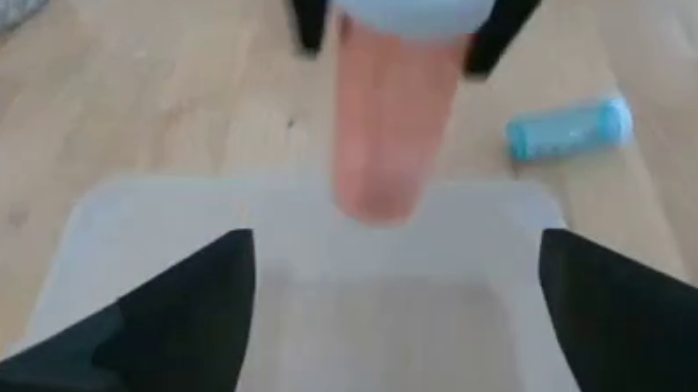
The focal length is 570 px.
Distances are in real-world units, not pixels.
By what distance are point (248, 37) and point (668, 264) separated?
0.933ft

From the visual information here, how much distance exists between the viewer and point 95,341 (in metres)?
0.066

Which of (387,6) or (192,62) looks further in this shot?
(192,62)

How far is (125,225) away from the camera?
0.227 m

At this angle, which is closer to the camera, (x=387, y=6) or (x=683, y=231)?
(x=387, y=6)

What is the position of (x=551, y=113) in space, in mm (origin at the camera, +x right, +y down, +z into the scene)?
(111, -46, 309)

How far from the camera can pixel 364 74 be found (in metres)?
0.090

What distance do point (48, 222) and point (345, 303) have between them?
16.1 cm

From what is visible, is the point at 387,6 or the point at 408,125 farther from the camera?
the point at 408,125

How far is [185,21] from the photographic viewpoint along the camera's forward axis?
1.296ft

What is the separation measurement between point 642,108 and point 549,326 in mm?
161

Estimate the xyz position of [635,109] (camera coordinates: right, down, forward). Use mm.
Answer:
(170, -51, 333)

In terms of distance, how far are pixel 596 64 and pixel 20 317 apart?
0.353m

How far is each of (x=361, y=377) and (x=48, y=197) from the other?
192mm

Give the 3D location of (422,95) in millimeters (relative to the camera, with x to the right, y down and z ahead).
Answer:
(12, -17, 93)

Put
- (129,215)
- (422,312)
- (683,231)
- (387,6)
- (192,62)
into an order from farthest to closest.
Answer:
(192,62), (683,231), (422,312), (129,215), (387,6)

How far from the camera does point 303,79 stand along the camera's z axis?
0.357 metres

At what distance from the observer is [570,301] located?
0.315 ft

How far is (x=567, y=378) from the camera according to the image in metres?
0.241

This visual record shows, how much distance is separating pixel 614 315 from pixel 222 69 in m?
0.321

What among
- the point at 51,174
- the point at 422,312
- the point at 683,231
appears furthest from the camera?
the point at 51,174

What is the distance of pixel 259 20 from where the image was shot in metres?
0.395

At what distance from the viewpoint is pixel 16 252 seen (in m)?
0.284
